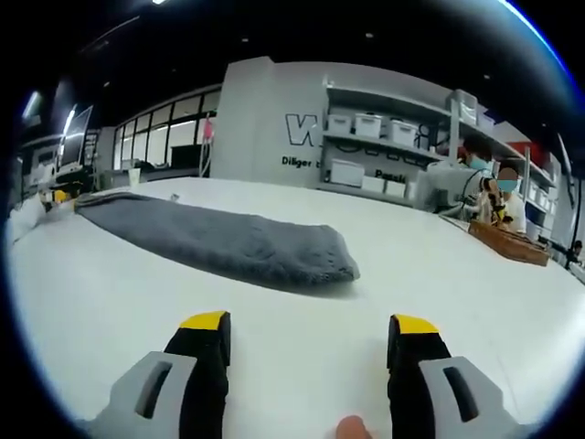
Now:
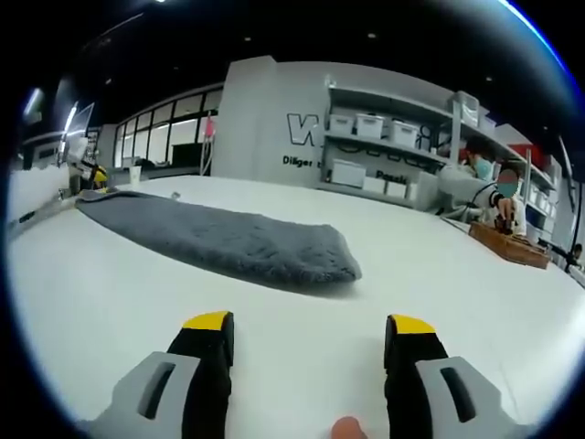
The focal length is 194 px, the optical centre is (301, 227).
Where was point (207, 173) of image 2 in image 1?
[206, 174]
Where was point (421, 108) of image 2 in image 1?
[420, 107]
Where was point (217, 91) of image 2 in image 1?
[215, 93]
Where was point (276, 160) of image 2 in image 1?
[275, 161]
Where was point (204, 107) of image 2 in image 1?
[202, 108]
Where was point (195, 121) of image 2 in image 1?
[193, 122]
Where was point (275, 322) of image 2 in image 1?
[273, 322]
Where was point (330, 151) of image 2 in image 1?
[329, 151]
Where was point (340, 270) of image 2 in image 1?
[338, 270]
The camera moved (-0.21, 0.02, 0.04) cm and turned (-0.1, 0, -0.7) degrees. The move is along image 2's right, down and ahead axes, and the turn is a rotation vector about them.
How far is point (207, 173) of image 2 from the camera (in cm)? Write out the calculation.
Match in image 1: (206, 174)
Lens distortion: too large to triangulate
Estimated depth ≈ 279.6 cm
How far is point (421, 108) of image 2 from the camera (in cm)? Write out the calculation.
Match in image 1: (420, 107)
Lens distortion: too large to triangulate
Estimated depth ≈ 155.3 cm
